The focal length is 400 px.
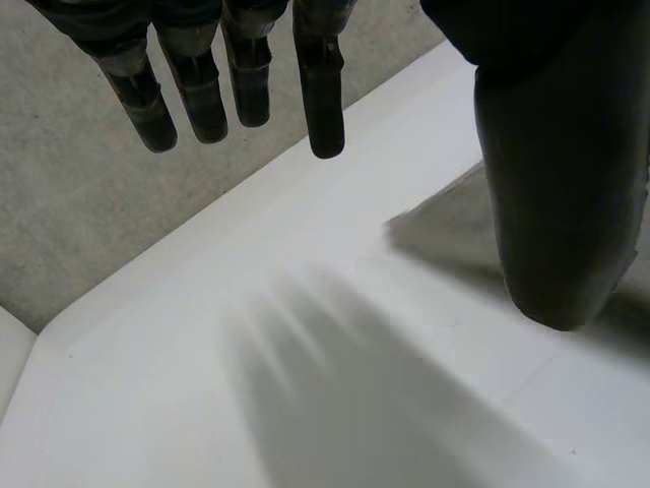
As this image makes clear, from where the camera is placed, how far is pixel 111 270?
59.1 cm

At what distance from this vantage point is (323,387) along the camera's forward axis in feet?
0.813

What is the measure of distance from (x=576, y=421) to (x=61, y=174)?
2.007 feet

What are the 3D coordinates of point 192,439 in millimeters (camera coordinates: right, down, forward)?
(-88, 127, 261)

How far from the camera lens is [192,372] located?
31.3 cm

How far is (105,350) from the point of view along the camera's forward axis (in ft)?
1.330

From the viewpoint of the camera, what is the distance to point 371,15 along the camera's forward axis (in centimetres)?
65.3

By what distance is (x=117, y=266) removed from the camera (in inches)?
23.36

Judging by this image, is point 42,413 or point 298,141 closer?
point 42,413

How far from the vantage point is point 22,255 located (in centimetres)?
53.8

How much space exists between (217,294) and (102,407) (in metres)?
0.133

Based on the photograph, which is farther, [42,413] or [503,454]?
[42,413]

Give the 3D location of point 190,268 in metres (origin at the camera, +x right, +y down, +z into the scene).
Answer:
(-0.158, 0.025, 0.464)

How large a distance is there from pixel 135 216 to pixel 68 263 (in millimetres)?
113

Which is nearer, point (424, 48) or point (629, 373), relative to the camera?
point (629, 373)

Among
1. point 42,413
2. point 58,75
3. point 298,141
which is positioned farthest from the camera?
point 298,141

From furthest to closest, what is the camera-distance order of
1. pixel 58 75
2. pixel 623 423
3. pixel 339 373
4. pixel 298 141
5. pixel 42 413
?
pixel 298 141, pixel 58 75, pixel 42 413, pixel 339 373, pixel 623 423

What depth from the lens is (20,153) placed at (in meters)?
0.505

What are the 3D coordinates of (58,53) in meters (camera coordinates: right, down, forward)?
(-0.334, -0.242, 0.492)

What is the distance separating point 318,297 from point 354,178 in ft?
0.608

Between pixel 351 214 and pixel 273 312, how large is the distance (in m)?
0.131

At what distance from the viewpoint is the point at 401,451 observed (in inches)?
7.67

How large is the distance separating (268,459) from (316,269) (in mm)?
162
